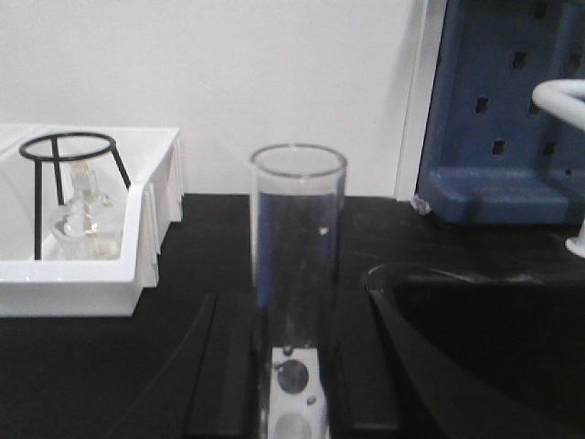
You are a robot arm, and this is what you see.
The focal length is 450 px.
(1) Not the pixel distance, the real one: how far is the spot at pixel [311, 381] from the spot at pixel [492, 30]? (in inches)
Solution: About 21.7 in.
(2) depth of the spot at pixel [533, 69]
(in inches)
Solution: About 21.9 in.
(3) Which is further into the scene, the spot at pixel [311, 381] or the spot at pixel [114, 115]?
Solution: The spot at pixel [114, 115].
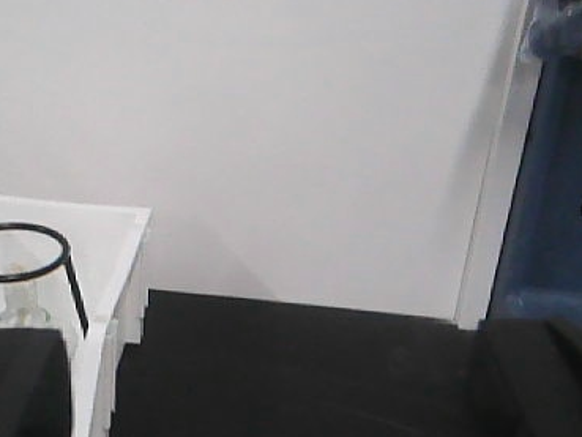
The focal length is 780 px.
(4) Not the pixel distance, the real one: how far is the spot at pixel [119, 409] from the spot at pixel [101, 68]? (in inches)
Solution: About 11.2 in.
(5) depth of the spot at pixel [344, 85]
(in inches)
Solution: About 26.5 in.
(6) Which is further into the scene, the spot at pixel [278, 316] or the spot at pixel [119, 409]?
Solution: The spot at pixel [278, 316].
